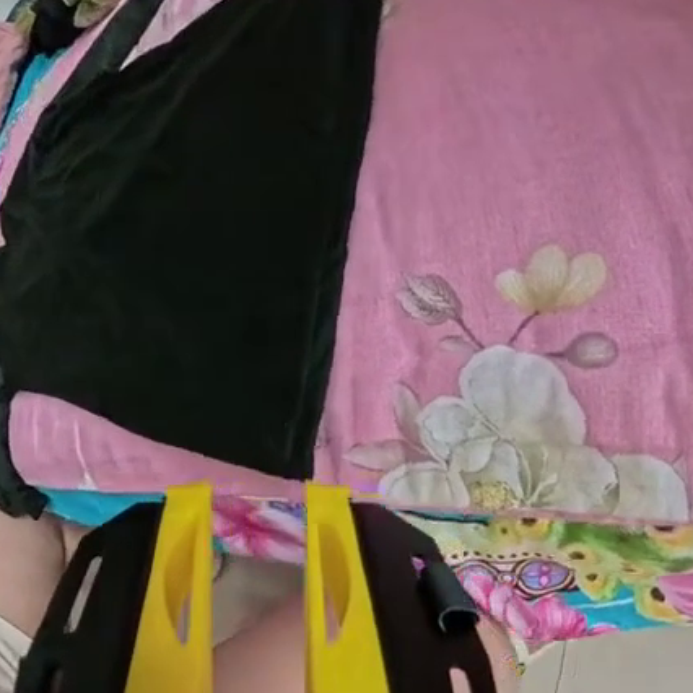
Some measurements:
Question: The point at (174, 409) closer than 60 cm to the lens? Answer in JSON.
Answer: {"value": true}

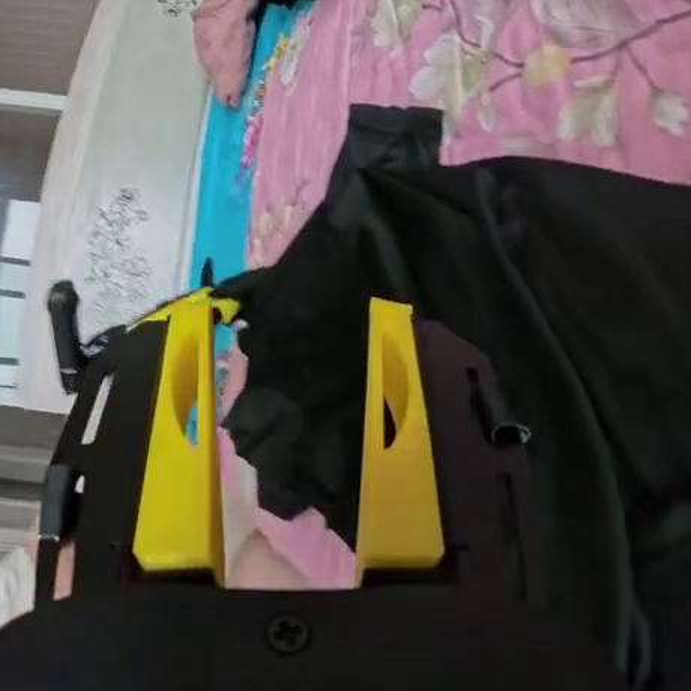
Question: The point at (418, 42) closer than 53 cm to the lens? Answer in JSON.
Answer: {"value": true}

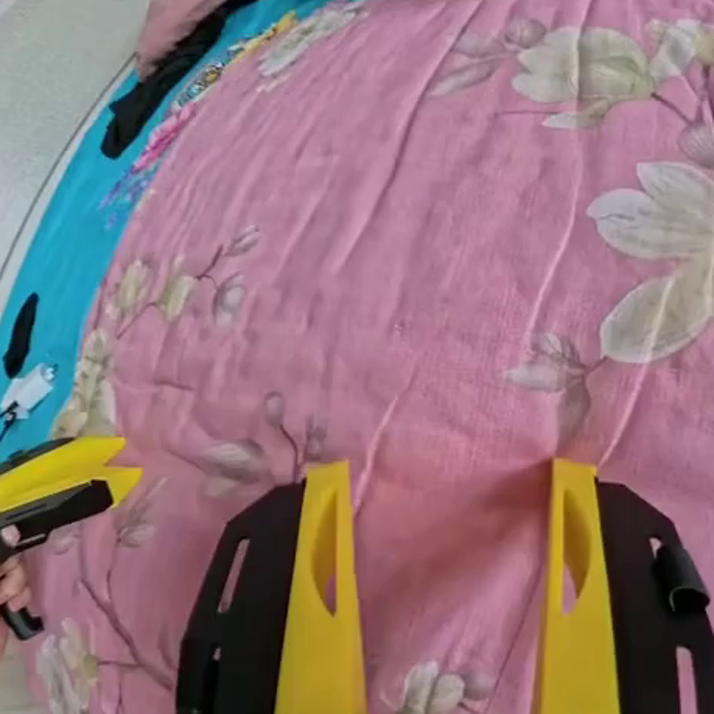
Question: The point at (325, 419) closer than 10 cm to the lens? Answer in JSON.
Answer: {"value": false}

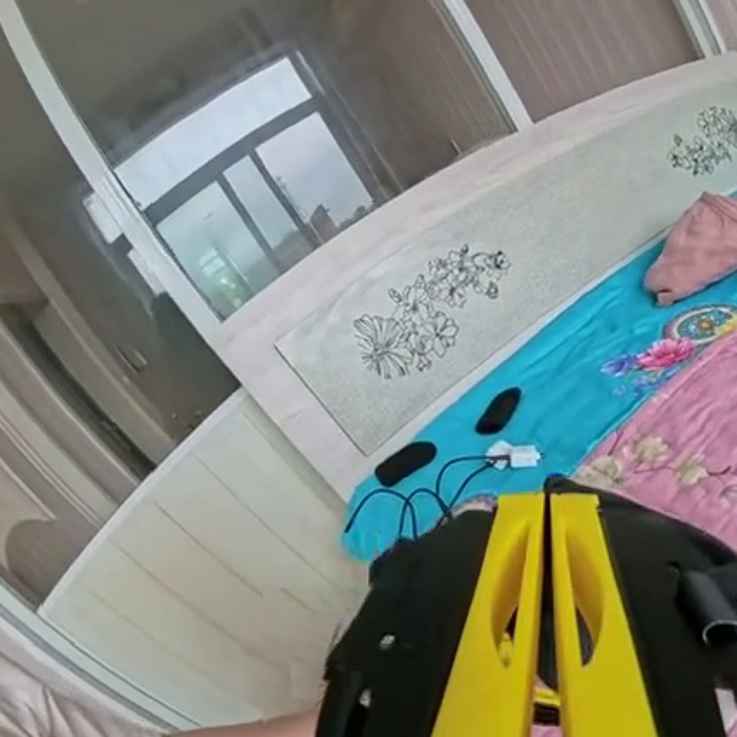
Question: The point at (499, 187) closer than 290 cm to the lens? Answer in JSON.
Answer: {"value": true}

